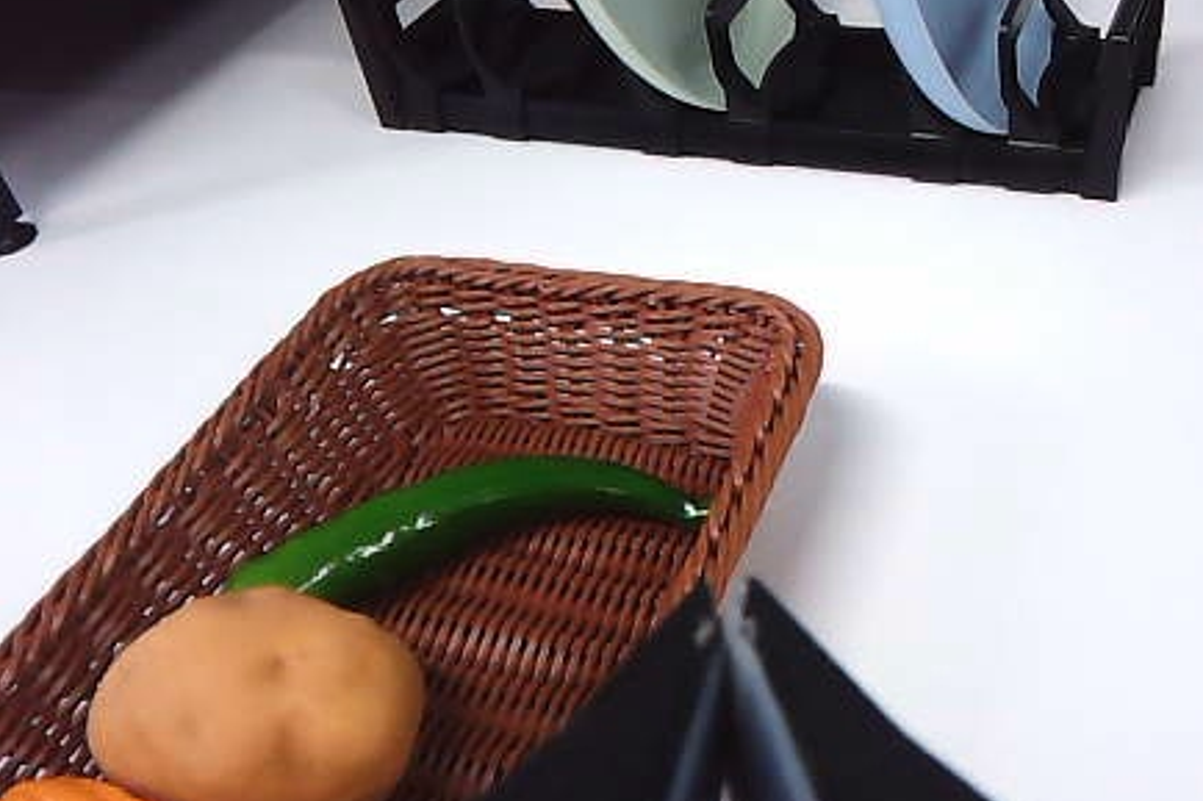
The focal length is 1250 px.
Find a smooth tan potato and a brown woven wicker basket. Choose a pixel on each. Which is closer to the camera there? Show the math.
Smooth tan potato: pixel (267, 710), depth ~ 32.3 cm
Brown woven wicker basket: pixel (433, 364), depth ~ 48.4 cm
Depths: 32.3 < 48.4
Closer: smooth tan potato
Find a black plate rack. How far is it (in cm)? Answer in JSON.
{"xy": [494, 65], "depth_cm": 68.8}
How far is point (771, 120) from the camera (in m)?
0.62
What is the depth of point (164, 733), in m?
0.32
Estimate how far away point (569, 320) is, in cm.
45.9
